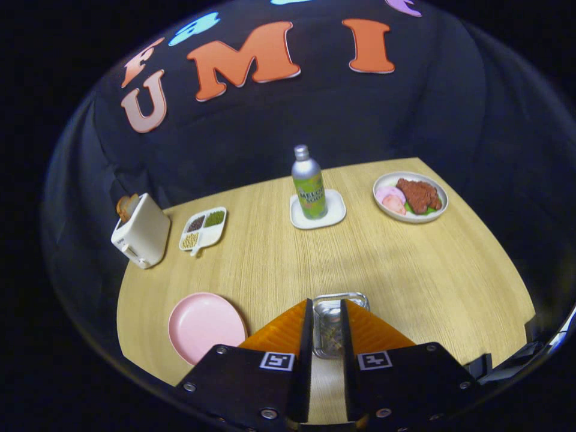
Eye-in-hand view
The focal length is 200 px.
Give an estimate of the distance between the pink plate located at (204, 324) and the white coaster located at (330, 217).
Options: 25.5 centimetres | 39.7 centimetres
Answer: 39.7 centimetres
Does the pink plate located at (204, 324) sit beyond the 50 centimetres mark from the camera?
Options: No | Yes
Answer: No
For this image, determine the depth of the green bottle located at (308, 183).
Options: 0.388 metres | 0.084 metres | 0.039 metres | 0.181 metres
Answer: 0.388 metres
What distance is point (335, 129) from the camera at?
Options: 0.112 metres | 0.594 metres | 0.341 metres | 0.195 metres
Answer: 0.594 metres
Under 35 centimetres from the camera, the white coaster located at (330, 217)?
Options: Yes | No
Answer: No
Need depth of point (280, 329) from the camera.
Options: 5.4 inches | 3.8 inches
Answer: 3.8 inches
